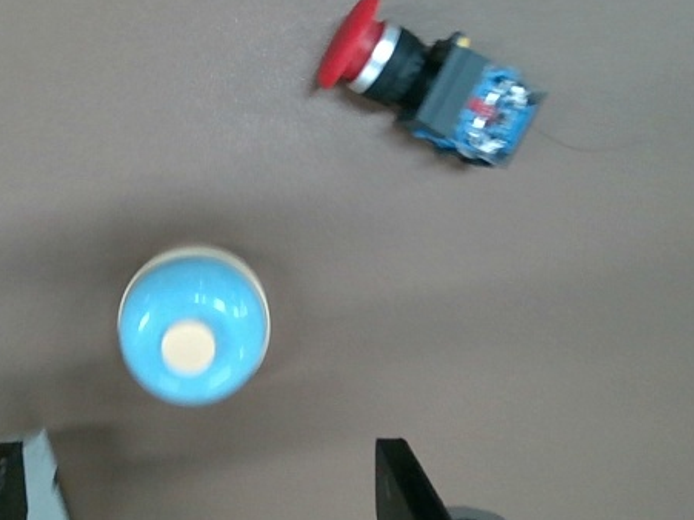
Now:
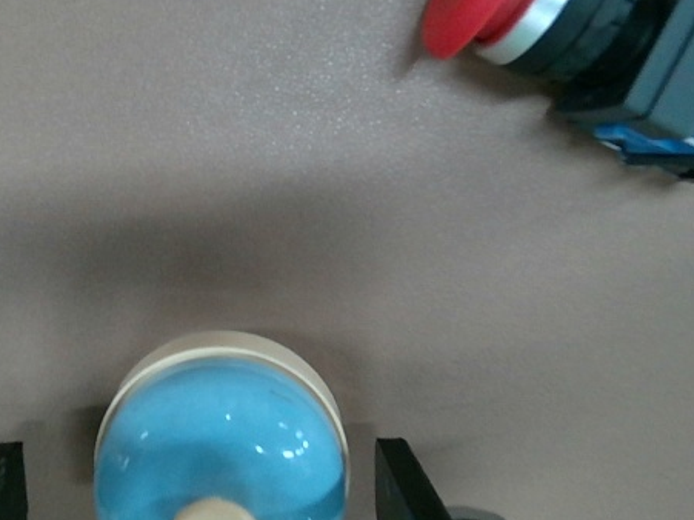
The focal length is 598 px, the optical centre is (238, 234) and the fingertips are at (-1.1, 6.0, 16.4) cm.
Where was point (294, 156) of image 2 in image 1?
[244, 140]
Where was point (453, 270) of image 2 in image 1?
[337, 212]
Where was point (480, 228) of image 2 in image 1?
[354, 188]
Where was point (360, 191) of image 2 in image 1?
[283, 165]
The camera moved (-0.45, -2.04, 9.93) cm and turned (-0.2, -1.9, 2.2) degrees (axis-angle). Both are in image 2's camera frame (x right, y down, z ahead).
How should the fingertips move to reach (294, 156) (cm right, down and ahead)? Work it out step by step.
Match in image 1: (244, 140)
Lens distortion: small
Corrected for the turn = (244, 140) rotated by (0.2, 1.9, -2.2) degrees = (260, 137)
Disparity in x = 260 − 294 = -34 px
Pixels from centre = 260 − 238 = 22 px
Depth = (focal length × move right − pixels from centre × move ahead) / disparity = (598 × (-0.45) − 22 × 9.93) / (-34) = (-269.1 − 218.46) / (-34) = -487.56 / (-34) = 14.3 cm
Right of the camera = (x − centre x) × depth / focal length = (294 − 238) × 14.3 / 598 = 1.3 cm
Down from the camera = (y − centre y) × depth / focal length = (156 − 234) × 14.3 / 598 = -1.9 cm
Offset = (right, down, depth) − fingertips = (1.3, -1.9, 14.3) − (-1.1, 6.0, 16.4) = (2.4, -7.9, -2.1) cm
Is that point where the fingertips would close? no
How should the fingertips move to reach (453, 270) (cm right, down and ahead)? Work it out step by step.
Match in image 1: (337, 212)
Lens distortion: small
Corrected for the turn = (337, 212) rotated by (0.2, 1.9, -2.2) degrees = (357, 206)
Disparity in x = 357 − 453 = -96 px
Pixels from centre = 357 − 238 = 119 px
Depth = (focal length × move right − pixels from centre × move ahead) / disparity = (598 × (-0.45) − 119 × 9.93) / (-96) = (-269.1 − 1181.67) / (-96) = -1450.77 / (-96) = 15.1 cm
Right of the camera = (x − centre x) × depth / focal length = (453 − 238) × 15.1 / 598 = 5.4 cm
Down from the camera = (y − centre y) × depth / focal length = (270 − 234) × 15.1 / 598 = 0.9 cm
Offset = (right, down, depth) − fingertips = (5.4, 0.9, 15.1) − (-1.1, 6.0, 16.4) = (6.5, -5.1, -1.3) cm
Is that point where the fingertips would close? no
